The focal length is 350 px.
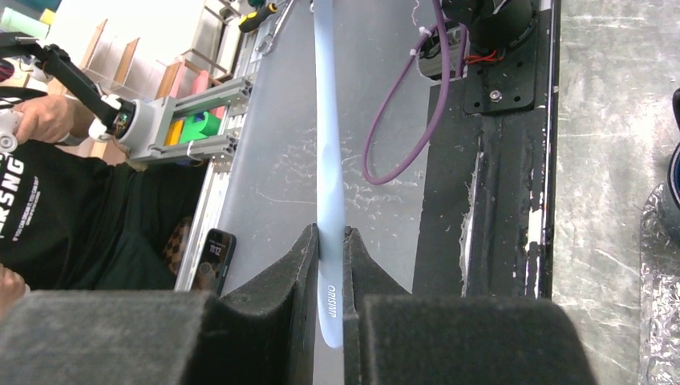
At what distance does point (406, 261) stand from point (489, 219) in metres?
0.096

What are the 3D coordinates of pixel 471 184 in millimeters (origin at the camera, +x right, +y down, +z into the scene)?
(128, -6, 355)

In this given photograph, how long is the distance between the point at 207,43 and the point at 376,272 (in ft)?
9.387

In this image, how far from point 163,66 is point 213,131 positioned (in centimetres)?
191.3

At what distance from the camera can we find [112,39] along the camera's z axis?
80.90 inches

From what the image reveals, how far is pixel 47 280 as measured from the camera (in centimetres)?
90.6

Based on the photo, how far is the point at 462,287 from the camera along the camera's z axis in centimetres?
33.2

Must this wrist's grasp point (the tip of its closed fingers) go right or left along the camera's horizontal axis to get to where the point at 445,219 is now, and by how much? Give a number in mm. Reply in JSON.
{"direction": "right", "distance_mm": 109}

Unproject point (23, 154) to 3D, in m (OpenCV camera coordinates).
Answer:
(-0.867, -0.098, 0.925)

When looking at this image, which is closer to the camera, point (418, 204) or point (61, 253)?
point (418, 204)

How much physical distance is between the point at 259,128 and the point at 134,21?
2.175 metres

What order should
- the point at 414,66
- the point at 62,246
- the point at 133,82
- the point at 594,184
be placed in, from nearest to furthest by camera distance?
1. the point at 594,184
2. the point at 414,66
3. the point at 62,246
4. the point at 133,82

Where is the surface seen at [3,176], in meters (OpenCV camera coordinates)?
(-0.878, -0.036, 0.883)

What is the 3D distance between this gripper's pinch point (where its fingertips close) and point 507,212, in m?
0.242

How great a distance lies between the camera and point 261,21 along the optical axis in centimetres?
72.6

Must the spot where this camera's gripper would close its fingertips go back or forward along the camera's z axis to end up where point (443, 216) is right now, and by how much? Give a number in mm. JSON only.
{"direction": "forward", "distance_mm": 216}

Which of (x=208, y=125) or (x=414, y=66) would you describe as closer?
(x=414, y=66)

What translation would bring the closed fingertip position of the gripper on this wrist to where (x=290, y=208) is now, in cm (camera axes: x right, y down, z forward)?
(-7.6, 0.7, 36.1)

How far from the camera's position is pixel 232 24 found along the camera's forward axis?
2700 millimetres

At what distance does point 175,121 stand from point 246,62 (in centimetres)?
24.4

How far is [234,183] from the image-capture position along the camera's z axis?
0.618 metres

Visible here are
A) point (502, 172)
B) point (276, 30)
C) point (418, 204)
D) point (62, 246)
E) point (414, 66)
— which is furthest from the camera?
point (62, 246)

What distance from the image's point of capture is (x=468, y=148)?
0.370 metres

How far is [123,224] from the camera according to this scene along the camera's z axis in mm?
935

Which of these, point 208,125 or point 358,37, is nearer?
point 358,37

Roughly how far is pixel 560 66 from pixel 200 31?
106.69 inches

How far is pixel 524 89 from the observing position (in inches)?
13.73
